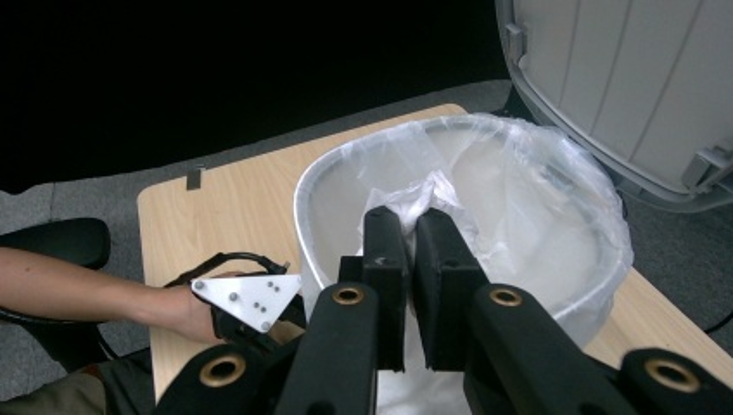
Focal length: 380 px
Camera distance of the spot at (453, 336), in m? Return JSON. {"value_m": 0.079}
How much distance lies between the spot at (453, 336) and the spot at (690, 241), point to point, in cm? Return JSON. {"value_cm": 181.7}
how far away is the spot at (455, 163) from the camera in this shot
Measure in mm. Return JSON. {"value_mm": 330}
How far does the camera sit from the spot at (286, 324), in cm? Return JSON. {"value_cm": 44.9}
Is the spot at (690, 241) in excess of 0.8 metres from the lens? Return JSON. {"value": true}
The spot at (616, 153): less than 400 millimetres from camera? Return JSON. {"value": true}
